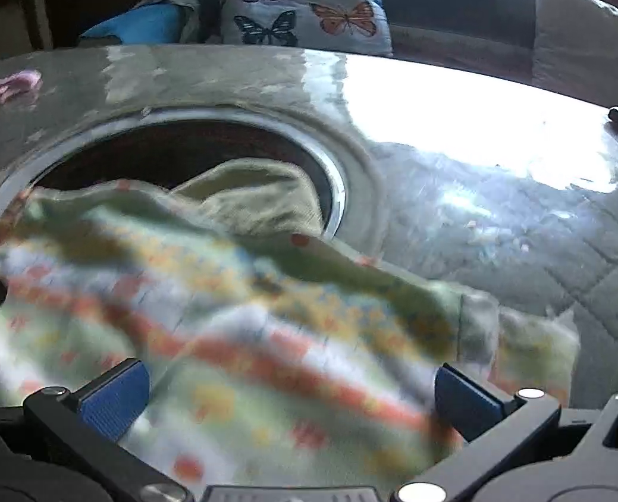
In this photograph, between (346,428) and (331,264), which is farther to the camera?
(331,264)

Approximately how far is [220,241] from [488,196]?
177mm

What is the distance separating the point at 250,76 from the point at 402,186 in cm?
24.7

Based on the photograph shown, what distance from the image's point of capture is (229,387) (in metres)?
0.145

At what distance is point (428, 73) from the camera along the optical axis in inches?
18.37

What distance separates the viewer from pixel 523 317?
0.178 metres

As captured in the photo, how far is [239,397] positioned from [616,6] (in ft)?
8.265

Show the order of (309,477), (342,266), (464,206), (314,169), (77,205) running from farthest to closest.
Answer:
1. (314,169)
2. (464,206)
3. (77,205)
4. (342,266)
5. (309,477)

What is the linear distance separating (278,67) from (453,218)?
30.4 centimetres

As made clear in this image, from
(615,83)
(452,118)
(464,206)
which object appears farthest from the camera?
(615,83)

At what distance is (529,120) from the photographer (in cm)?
38.3

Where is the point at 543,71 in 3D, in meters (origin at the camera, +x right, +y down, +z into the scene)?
(0.909, -0.693, 1.418)

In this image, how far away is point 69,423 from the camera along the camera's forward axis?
0.070 m

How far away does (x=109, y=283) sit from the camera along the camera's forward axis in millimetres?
179

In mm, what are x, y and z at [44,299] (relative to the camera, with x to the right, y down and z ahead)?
(-124, 22, 179)

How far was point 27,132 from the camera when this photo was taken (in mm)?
357

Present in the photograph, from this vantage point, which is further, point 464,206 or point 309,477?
point 464,206

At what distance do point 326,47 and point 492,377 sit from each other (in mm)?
1468

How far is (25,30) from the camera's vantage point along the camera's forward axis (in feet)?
6.974

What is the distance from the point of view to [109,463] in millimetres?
61

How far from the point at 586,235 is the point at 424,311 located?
155mm

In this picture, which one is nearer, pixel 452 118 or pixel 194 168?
pixel 194 168

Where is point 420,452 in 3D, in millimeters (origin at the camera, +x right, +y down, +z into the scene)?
(38, 68, 134)
